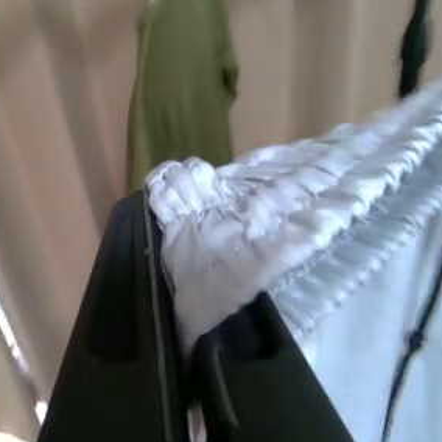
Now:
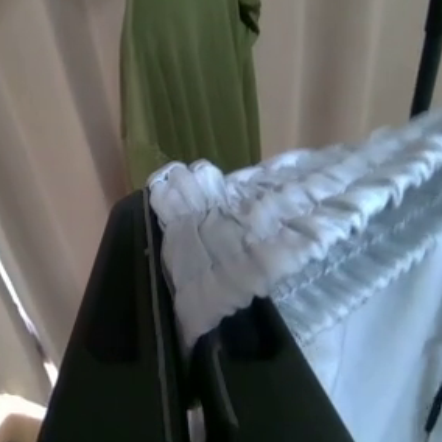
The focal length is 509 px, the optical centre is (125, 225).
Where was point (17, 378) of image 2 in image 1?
[9, 418]
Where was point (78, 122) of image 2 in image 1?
[77, 171]
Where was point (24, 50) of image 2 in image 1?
[29, 105]
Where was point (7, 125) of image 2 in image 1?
[10, 173]
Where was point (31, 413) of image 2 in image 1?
out of view
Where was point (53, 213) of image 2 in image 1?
[50, 257]
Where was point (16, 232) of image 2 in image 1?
[14, 274]
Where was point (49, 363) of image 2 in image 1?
[41, 404]
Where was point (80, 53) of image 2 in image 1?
[80, 109]
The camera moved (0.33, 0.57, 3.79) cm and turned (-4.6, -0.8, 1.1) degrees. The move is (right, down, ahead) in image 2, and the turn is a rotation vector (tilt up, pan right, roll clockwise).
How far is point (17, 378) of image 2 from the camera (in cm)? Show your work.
Match in image 1: (9, 418)
Lens distortion: small
Without the rotation = (9, 418) rotated by (4.6, 0.8, -1.1) degrees = (23, 374)
Disparity in x = 23 - 17 = 6 px, too small to triangulate
Depth ≈ 104.8 cm
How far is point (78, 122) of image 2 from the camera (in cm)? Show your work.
Match in image 1: (77, 171)
Lens distortion: small
Without the rotation = (77, 171) rotated by (4.6, 0.8, -1.1) degrees = (82, 130)
Disparity in y = 130 - 122 = 8 px, too small to triangulate
Depth ≈ 76.6 cm
